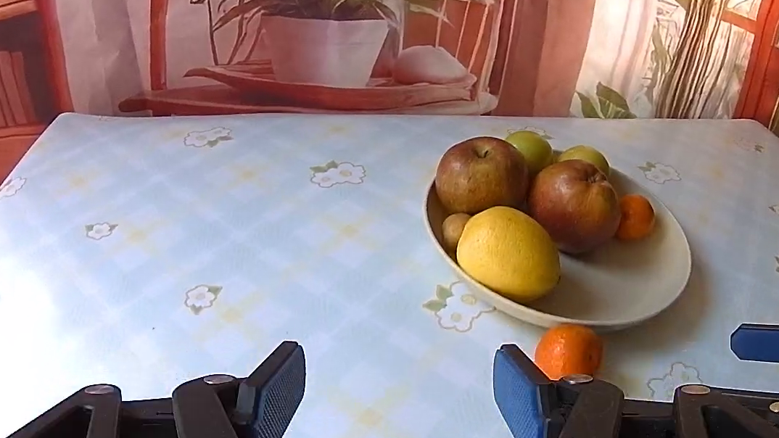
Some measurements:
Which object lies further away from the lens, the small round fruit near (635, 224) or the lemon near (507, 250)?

small round fruit

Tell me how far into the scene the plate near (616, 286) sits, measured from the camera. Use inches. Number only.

13.6

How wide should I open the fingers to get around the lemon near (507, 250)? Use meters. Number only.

0.063

